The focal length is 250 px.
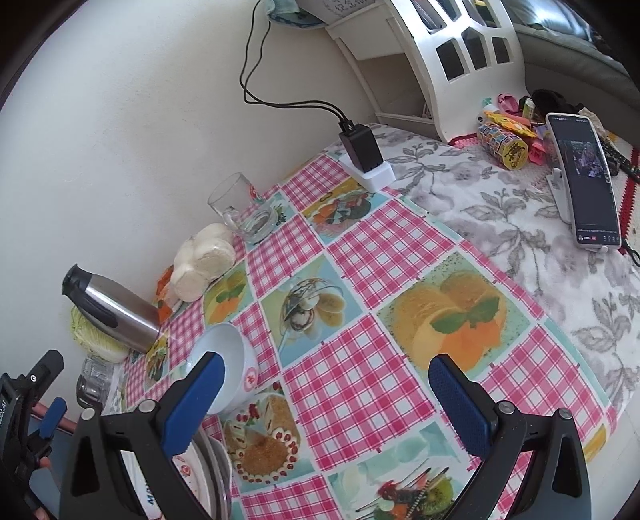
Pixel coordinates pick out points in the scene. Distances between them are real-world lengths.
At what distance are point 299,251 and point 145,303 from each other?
42.6 cm

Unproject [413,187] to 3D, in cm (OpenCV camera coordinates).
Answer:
(12.8, -13.7, 32.0)

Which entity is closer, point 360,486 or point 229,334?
point 360,486

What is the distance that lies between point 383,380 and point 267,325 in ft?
0.564

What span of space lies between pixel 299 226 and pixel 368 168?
5.69 inches

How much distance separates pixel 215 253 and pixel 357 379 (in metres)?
0.317

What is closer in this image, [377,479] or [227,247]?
[377,479]

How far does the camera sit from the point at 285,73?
1.331 ft

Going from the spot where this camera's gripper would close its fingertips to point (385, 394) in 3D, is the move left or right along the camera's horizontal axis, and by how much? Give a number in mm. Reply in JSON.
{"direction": "right", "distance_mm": 54}

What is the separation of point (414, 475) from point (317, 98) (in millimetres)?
692

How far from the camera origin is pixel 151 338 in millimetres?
462

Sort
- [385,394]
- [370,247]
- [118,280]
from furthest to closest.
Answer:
[118,280] → [370,247] → [385,394]

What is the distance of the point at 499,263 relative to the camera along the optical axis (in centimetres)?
20.6

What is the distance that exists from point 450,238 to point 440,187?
9.5 cm

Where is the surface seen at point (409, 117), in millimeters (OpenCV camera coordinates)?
(185, -358, 424)

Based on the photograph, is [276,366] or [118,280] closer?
[276,366]

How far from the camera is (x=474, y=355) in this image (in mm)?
179

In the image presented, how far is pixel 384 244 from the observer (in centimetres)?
29.2

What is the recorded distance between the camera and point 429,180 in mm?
310

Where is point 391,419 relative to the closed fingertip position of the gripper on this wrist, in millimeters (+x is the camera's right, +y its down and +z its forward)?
(57, 83, 57)

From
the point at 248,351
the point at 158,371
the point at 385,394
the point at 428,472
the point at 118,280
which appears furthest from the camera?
the point at 118,280

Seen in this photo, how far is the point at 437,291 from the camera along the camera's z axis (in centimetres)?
22.9

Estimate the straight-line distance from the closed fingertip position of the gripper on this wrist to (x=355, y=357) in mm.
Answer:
117

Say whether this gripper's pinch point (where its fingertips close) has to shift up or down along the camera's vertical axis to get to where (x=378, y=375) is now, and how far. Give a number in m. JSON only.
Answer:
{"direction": "down", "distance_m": 0.051}

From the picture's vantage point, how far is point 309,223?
0.383m

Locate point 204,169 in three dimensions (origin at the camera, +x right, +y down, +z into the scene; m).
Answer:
(-0.282, -0.263, 0.483)

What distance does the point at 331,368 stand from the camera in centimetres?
24.1
